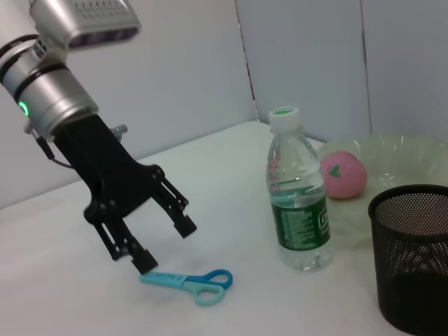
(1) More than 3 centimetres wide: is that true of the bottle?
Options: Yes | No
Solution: Yes
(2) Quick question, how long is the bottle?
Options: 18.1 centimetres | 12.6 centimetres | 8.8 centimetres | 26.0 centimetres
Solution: 18.1 centimetres
